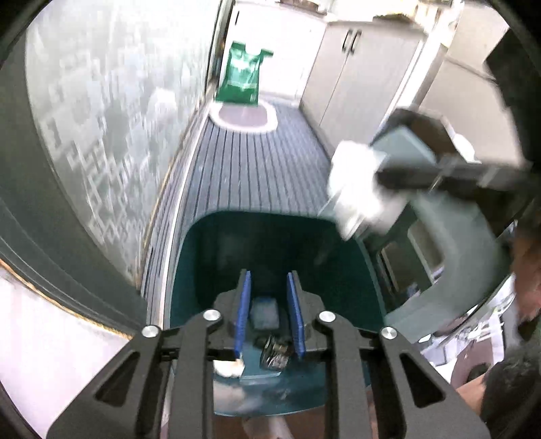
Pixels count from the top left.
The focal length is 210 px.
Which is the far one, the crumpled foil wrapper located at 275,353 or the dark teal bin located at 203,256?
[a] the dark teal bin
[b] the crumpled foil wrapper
b
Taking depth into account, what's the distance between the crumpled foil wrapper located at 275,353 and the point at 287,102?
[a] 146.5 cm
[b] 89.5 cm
a
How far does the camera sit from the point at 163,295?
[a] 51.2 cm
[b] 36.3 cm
b
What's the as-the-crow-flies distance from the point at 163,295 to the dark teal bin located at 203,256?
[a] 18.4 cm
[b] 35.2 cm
a
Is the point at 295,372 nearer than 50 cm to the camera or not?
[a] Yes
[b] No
a
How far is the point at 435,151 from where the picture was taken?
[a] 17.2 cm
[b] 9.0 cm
a
